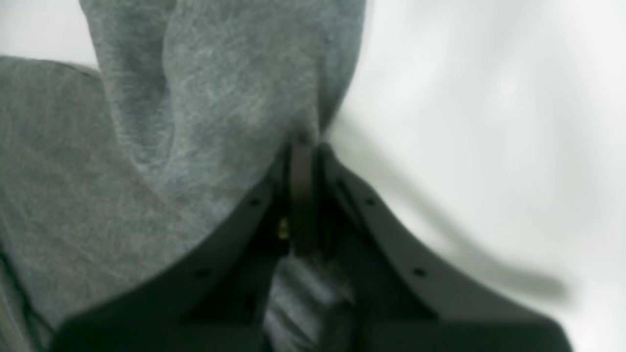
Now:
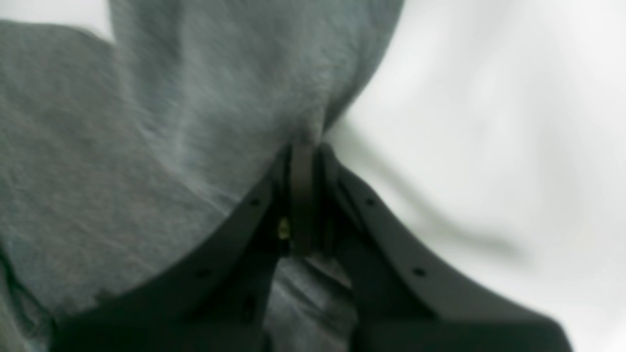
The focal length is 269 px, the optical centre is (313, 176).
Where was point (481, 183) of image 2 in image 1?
[480, 190]
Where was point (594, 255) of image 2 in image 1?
[622, 269]
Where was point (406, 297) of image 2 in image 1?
on the gripper
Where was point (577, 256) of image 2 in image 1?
[600, 271]
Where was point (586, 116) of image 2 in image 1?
[598, 104]
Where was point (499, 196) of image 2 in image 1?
[501, 204]
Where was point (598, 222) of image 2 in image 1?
[623, 229]
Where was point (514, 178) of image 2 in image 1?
[517, 181]
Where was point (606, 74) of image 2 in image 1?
[620, 52]
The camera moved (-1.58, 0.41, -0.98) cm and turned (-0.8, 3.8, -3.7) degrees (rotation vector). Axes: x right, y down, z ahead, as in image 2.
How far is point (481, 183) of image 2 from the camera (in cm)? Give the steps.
Same point in image 1: (480, 190)
Lens distortion: small
Corrected for the turn = (480, 190) rotated by (0.8, -3.8, 3.7) degrees = (455, 196)
Parallax in x = 455 − 481 = -26 px
Pixels from centre = 455 − 313 = 142 px
Depth = (focal length × move right − pixels from centre × move ahead) ÷ parallax = (269 × (-1.58) − 142 × (-0.98)) ÷ (-26) = (-425.02 − (-139.16)) ÷ (-26) = -285.86 ÷ (-26) = 11.0 cm
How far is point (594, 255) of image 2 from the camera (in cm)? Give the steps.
Same point in image 1: (622, 269)
Lens distortion: too large to triangulate
Depth by eye ≈ 9.4 cm
